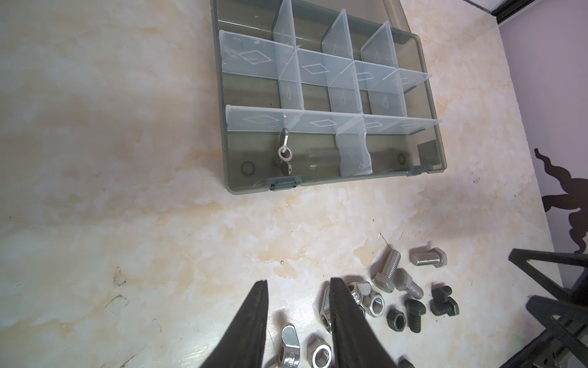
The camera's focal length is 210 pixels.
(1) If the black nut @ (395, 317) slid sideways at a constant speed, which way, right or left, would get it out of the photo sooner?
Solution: Right.
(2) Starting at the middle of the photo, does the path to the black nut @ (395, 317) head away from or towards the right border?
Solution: Towards.
